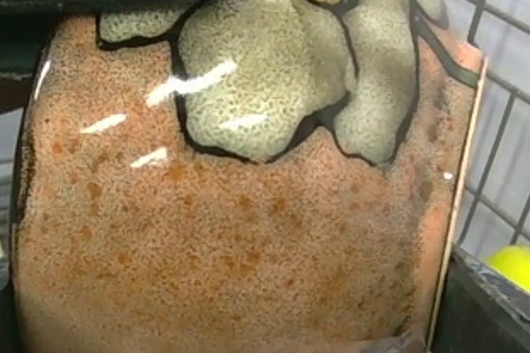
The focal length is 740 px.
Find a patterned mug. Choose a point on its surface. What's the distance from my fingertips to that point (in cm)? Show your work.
Where the fingertips would meet: at (238, 256), depth ≈ 15.0 cm
Patterned mug: at (247, 120), depth ≈ 10.4 cm
Forward = object depth - fingertip depth = 10.4 - 15.0 = -4.6 cm
Right of the fingertips ≈ 0.2 cm
Down from the fingertips ≈ -2.4 cm
Straight-line distance = √(forward² + right² + down²) = √((-4.6)² + 0.2² + (-2.4)²) = 5.2 cm
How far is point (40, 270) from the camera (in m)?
0.106
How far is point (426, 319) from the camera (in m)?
0.117
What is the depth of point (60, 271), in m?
0.105
